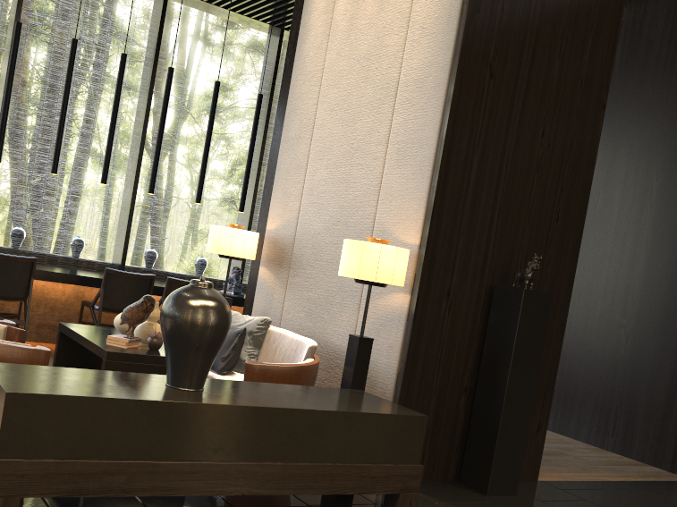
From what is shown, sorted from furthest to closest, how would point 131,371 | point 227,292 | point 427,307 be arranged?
point 227,292
point 427,307
point 131,371

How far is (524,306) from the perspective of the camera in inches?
179

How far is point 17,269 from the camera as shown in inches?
255

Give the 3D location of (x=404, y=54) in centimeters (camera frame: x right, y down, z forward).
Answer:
(41, -123, 500)

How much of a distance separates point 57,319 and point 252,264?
7.78 feet

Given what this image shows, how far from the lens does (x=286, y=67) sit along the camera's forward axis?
6271mm

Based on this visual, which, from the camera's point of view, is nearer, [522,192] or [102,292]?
[522,192]

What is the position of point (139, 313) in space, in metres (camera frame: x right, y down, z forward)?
(-1.09, 0.33, 4.32)

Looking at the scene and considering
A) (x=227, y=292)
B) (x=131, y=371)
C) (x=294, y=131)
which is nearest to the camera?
(x=131, y=371)

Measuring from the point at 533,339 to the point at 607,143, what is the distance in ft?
11.2

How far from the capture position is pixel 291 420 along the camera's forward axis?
3.37 metres

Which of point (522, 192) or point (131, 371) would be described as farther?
point (522, 192)

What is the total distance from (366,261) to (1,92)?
18.6 ft

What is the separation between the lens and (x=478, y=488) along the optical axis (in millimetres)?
4557

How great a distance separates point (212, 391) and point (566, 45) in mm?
3101

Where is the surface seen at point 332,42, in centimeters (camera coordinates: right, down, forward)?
(-5, -151, 577)

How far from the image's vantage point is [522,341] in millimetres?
4551

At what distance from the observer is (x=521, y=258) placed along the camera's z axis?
490cm

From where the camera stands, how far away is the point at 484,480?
454cm

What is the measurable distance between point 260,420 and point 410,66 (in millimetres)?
2584

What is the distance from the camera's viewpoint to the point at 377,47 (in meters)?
5.26

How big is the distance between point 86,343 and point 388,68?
2.52 metres

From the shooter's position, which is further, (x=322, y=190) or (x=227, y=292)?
(x=227, y=292)
